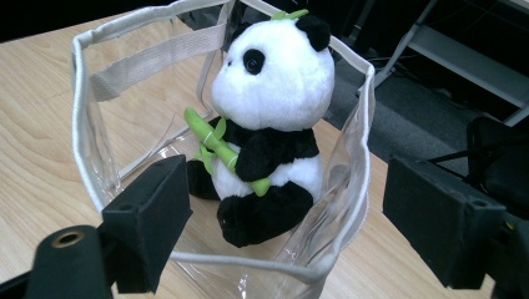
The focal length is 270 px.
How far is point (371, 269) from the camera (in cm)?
33.8
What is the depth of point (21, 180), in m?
0.312
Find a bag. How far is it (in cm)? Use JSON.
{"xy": [139, 55], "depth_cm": 24.8}
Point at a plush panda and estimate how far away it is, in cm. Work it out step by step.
Position in the image: (275, 80)
Endpoints: (246, 244), (273, 20)
Span in the image = √((273 - 246)² + (244 - 20)²) = 226 px
Actual span ≈ 20.4 cm
Distance = focal length · actual span / span in the image = 270 · 20.4 / 226 = 24.4 cm
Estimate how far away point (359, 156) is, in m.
0.177
